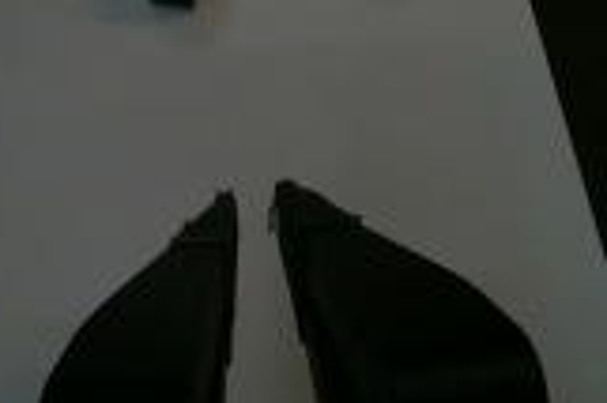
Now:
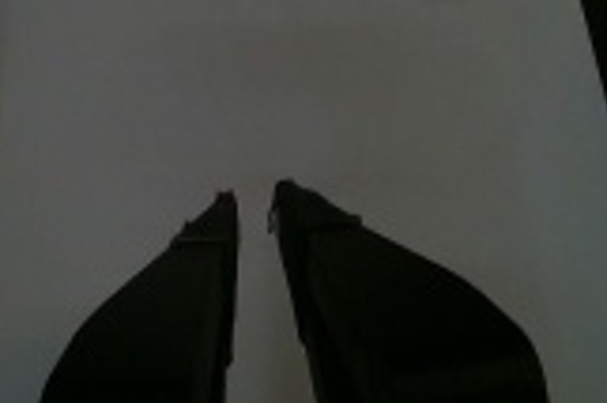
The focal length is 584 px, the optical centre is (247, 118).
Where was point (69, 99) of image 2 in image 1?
[19, 126]
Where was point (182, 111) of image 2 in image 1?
[132, 128]
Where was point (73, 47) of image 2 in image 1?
[22, 74]
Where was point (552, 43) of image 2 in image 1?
[498, 32]
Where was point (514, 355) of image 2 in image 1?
on the gripper
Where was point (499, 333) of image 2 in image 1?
on the gripper
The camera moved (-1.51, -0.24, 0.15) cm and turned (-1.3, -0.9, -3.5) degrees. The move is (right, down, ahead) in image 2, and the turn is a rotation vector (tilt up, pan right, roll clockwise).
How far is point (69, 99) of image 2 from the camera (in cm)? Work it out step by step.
In image 1: (19, 126)
Lens distortion: small
With the camera's turn undone = (19, 126) rotated by (1.3, 0.9, 3.5) degrees = (30, 99)
Shift in x = 30 - 69 = -39 px
Pixels from centre = 30 - 247 = -217 px
Depth = (focal length * move right - pixels from centre * move ahead) / shift = (584 * (-1.51) - (-217) * 0.15) / (-39) = (-881.84 - (-32.55)) / (-39) = -849.29 / (-39) = 21.8 cm
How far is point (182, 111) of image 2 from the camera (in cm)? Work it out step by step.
In image 1: (132, 128)
Lens distortion: small
With the camera's turn undone = (132, 128) rotated by (1.3, 0.9, 3.5) degrees = (142, 108)
Shift in x = 142 - 182 = -40 px
Pixels from centre = 142 - 247 = -105 px
Depth = (focal length * move right - pixels from centre * move ahead) / shift = (584 * (-1.51) - (-105) * 0.15) / (-40) = (-881.84 - (-15.75)) / (-40) = -866.09 / (-40) = 21.7 cm
